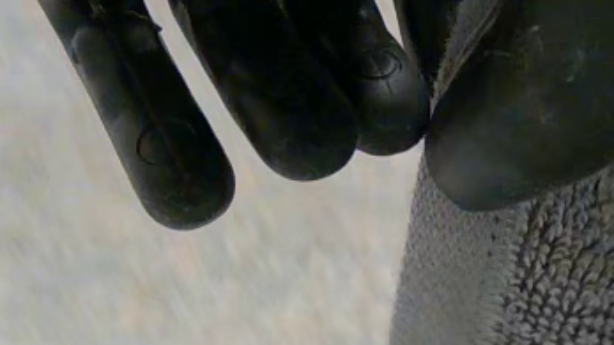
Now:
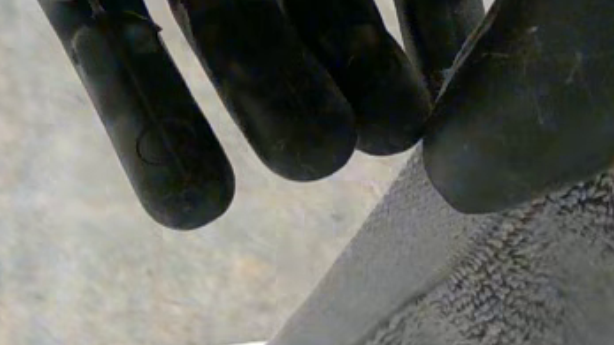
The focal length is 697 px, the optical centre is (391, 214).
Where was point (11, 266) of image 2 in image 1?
out of view
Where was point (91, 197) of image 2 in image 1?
[12, 334]
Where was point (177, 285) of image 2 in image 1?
out of view
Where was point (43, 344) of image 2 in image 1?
out of view
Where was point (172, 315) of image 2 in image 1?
out of view
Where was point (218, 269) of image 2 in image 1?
out of view
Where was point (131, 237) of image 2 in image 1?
out of view
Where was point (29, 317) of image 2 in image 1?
out of view
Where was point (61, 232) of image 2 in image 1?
out of view
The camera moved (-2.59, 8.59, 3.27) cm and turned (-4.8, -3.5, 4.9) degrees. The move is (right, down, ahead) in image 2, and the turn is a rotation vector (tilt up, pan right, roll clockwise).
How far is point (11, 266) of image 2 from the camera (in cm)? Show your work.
In image 1: out of view, so can't triangulate
Estimated depth ~ 52.8 cm
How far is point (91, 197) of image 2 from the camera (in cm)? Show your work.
In image 1: (12, 334)
Lens distortion: small
Without the rotation = (12, 334) rotated by (4.8, 3.5, -4.9) degrees = (78, 301)
Disparity in y = 301 - 197 = 104 px
Pixels from centre = 301 - 214 = 87 px
Depth = (focal length * move down - pixels from centre * move ahead) / disparity = (697 * 8.59 - 87 * 3.27) / 104 = (5987.23 - 284.49) / 104 = 5702.74 / 104 = 54.8 cm
